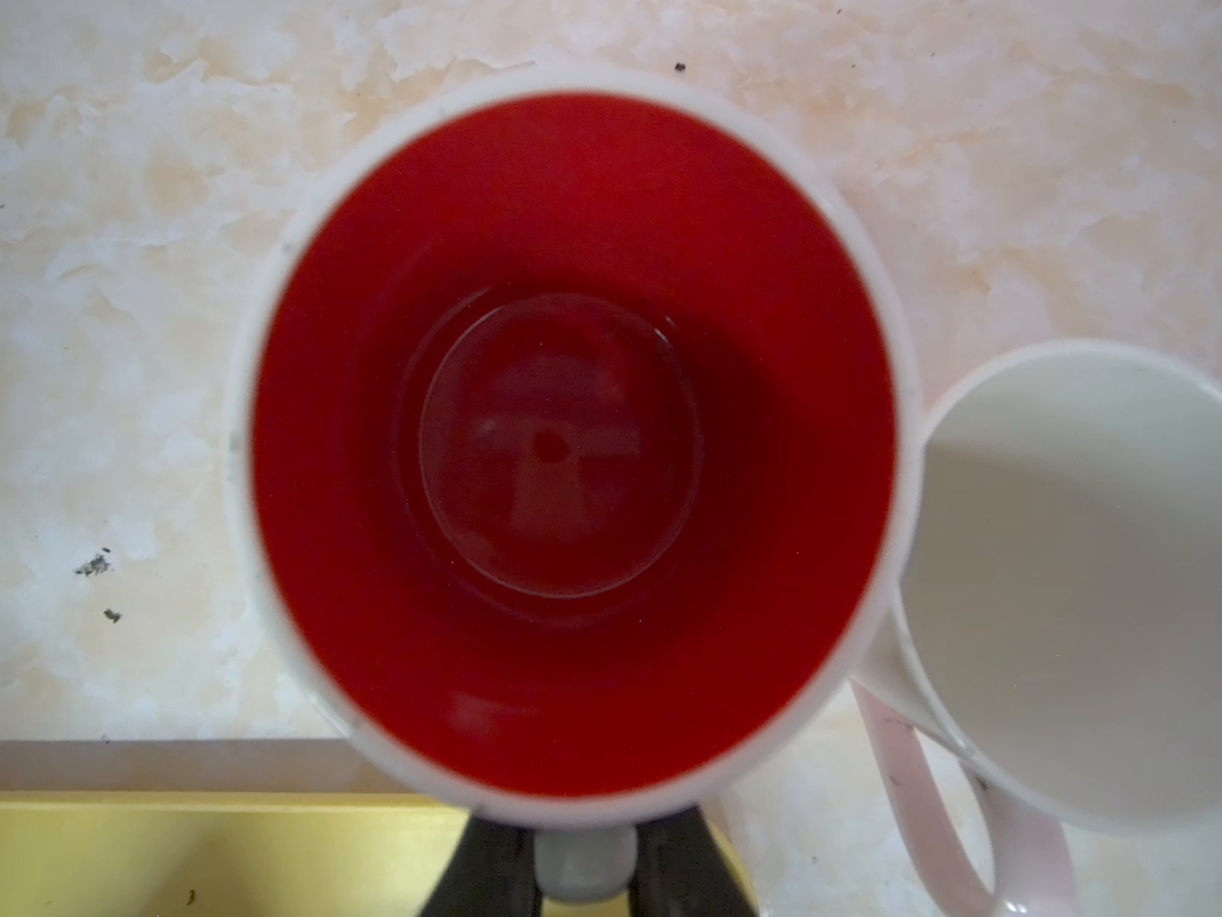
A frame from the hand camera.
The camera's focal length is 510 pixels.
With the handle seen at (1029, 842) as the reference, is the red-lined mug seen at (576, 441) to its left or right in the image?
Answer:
left
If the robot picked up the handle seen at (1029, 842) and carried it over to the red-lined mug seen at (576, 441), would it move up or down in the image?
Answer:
up
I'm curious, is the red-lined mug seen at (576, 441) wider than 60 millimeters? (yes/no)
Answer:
yes
